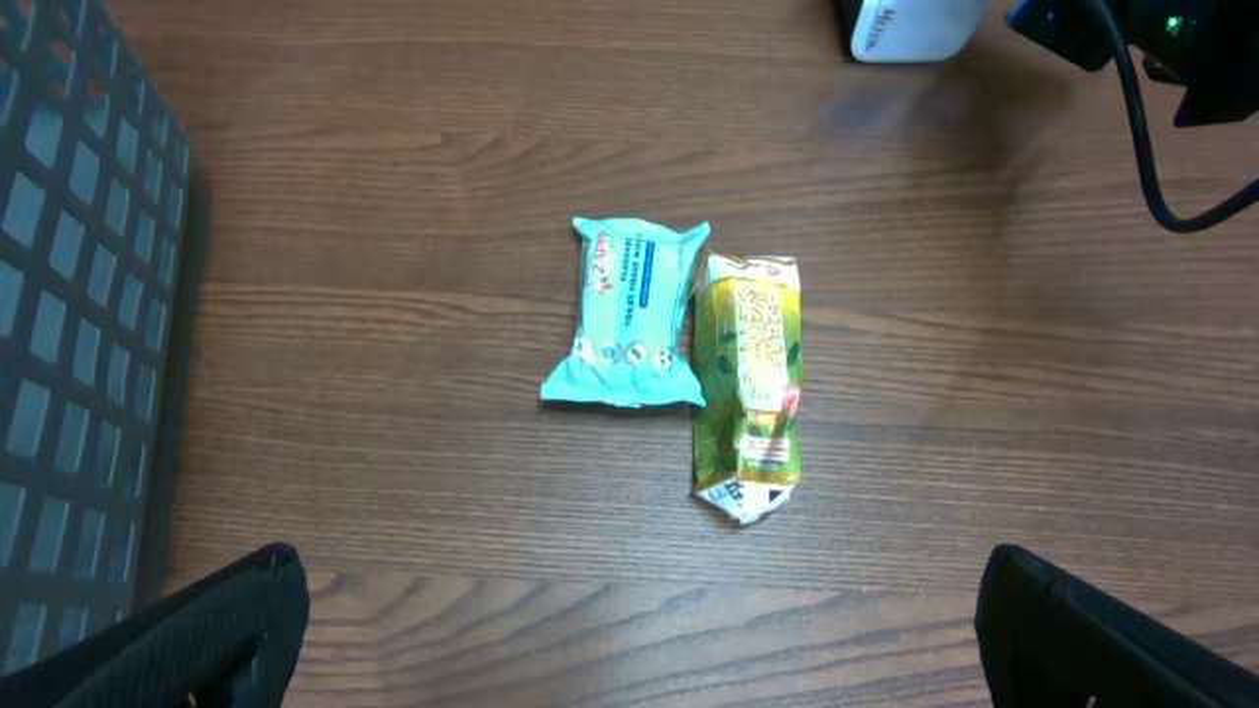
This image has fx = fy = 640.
Question: gripper aperture needed for the green packet at <744, 360>? Round it. Tell me briefly.
Answer: Close to 5cm.

Question: the depth at the green packet at <744, 360>? Round it. Tell me briefly.
Answer: Close to 32cm.

Question: how long is the green packet at <744, 360>
Round it. Tell me briefly.
Answer: Somewhere around 14cm.

